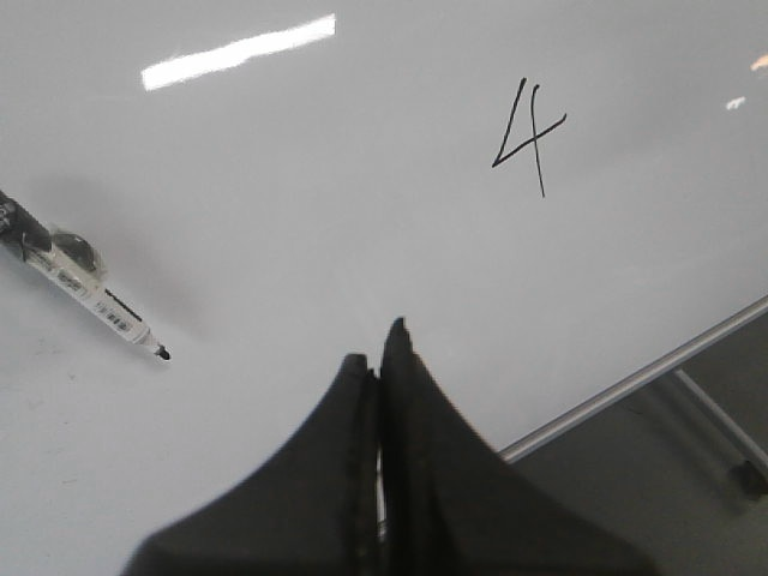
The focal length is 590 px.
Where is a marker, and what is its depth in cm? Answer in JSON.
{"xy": [60, 255], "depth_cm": 31.9}
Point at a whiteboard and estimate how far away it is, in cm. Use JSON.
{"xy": [286, 201], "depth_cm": 38.0}
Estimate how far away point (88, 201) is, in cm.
33.8
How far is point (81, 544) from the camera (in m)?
0.38
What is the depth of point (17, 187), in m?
0.32
